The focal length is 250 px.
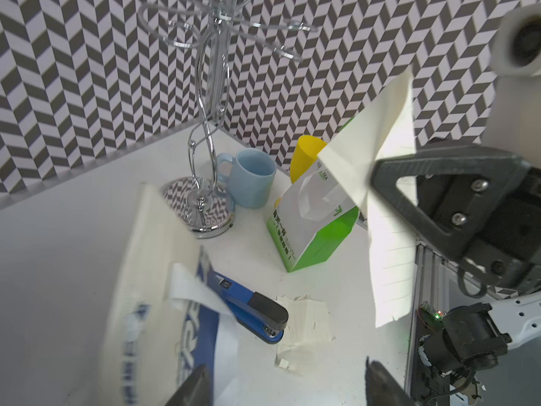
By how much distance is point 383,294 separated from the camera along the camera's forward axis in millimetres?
165

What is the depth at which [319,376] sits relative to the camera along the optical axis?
38.5cm

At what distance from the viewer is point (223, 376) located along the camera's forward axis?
0.210 metres

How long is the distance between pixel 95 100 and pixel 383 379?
0.592 metres

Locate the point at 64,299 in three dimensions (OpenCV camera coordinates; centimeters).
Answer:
(-29.4, 13.1, 35.8)

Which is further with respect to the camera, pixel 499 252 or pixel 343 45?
pixel 343 45

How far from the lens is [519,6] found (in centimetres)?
42.9

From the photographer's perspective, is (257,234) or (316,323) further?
(257,234)

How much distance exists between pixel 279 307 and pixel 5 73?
488mm

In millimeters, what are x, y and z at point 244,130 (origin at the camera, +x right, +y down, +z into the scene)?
(-74, -198, 789)

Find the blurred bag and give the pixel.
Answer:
(143, 296)

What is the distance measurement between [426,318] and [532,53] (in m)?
0.517

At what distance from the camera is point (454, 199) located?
0.155 metres

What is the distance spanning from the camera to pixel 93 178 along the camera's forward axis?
51.6cm

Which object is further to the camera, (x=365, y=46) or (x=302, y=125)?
(x=302, y=125)

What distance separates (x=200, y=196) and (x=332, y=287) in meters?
0.327

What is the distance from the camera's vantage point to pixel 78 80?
0.451 m

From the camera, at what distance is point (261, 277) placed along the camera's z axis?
1.562ft
